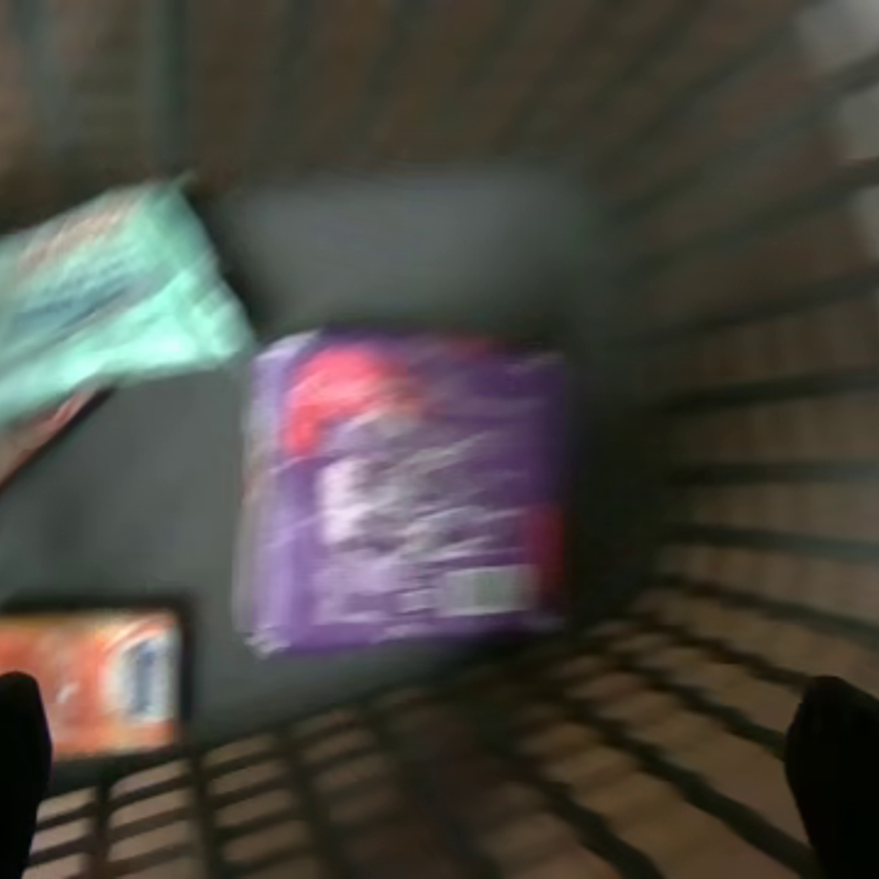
Say the robot moves its gripper 10 centimeters forward in the direction it's pointing. Would the fingertips end up past where they'd be level with the purple packet at [399, 540]?
1: No
2: Yes
Answer: 1
The white barcode label at [487, 589] needs to end up where the teal packet at [57, 308] is; how far left/right, up/down and forward/back should it go by the camera's axes?
1: 15.7 centimeters right / 10.8 centimeters up / 3.9 centimeters back
2: 15.7 centimeters right / 10.8 centimeters down / 3.9 centimeters back
3: 15.7 centimeters left / 10.8 centimeters up / 3.9 centimeters back
4: 15.7 centimeters left / 10.8 centimeters down / 3.9 centimeters back
Answer: 3
Seen in the photo, is the orange packet at [101, 658] positioned left or right of the purple packet at [399, 540]?
1: left
2: right
Answer: 1
Within the camera frame, is the teal packet at [57, 308] situated up or down from the orange packet at [101, 658]?
1: down
2: up
Answer: 2
